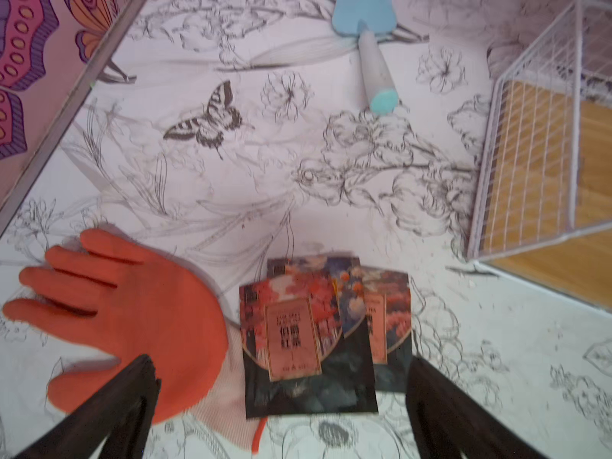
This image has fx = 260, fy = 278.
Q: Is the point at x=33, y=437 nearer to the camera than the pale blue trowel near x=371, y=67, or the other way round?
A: The point at x=33, y=437.
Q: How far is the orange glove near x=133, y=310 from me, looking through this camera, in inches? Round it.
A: Around 7 inches.
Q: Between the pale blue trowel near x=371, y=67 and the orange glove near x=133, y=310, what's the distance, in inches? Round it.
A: Around 12 inches.
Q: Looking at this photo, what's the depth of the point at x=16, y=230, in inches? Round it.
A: Around 8 inches.
